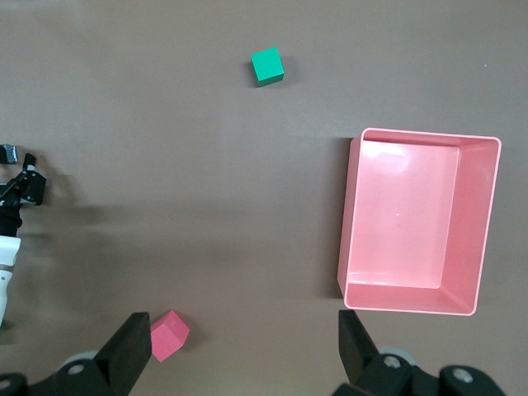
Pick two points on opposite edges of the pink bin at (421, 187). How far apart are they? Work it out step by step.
True size ~ 25.5 cm
Edge pixels: (344, 215), (487, 229)
Size in the image = sqrt((487 - 344)**2 + (229 - 215)**2) = 144 px
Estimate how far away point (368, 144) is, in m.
0.636
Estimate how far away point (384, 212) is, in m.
0.653
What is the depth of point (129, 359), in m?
0.126
